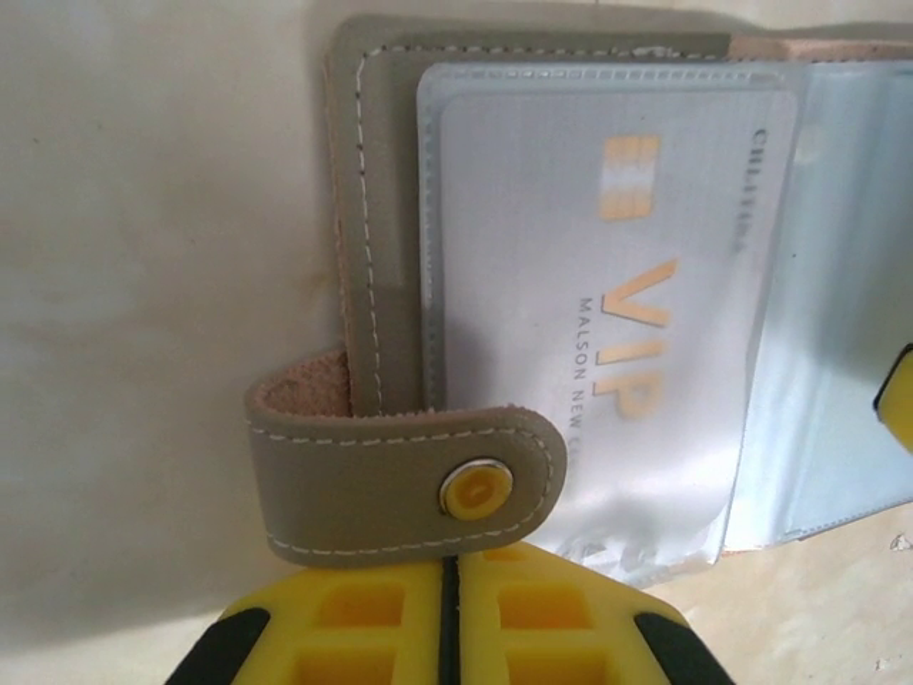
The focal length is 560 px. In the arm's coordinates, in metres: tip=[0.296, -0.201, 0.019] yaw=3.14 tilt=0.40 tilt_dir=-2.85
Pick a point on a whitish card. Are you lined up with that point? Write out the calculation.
Whitish card: at (614, 286)
Going straight down, the gripper lands at: (443, 538)
Gap right in the picture ≈ 0.025 m
Gap up in the picture ≈ 0.044 m
Picture right, in the arm's axes = (cos(yaw), sin(yaw)) = (cos(3.14), sin(3.14)) = (-1.000, 0.002)
Picture up, in the arm's axes = (-sin(yaw), cos(yaw)) = (-0.002, -1.000)
Move = gap right × picture right + gap up × picture up = 0.025 × (-1.000, 0.002) + 0.044 × (-0.002, -1.000) = (-0.025, -0.044) m
New position = tip + move = (0.296, -0.201) + (-0.025, -0.044) = (0.271, -0.245) m
Distance to move = √((-0.025)² + (-0.044)²) = 0.051 m
Lined up (within 0.02 m)? 0.051 ≥ 0.02, so no
